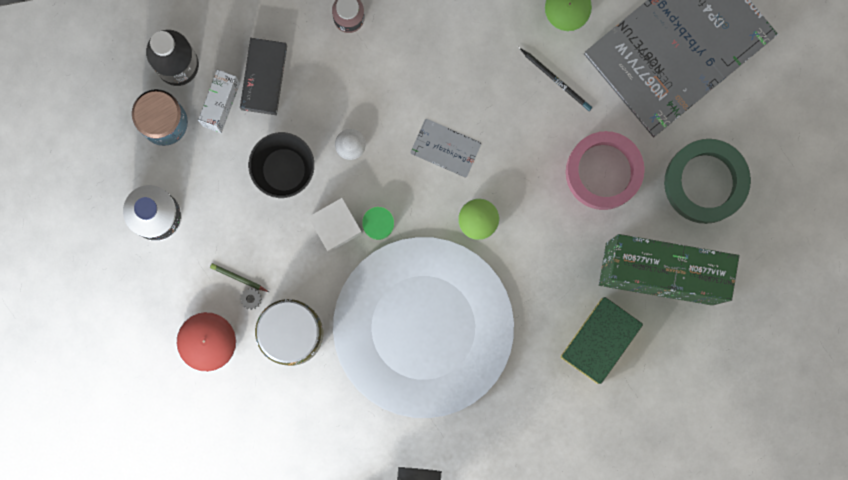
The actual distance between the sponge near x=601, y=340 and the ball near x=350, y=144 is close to forty-four centimetres.
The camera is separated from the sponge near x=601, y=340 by three hundred fifty centimetres.
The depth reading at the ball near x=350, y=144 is three hundred fifty-one centimetres.
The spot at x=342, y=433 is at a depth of three hundred fifty-three centimetres.
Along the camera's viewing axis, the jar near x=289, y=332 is three hundred forty-two centimetres out.
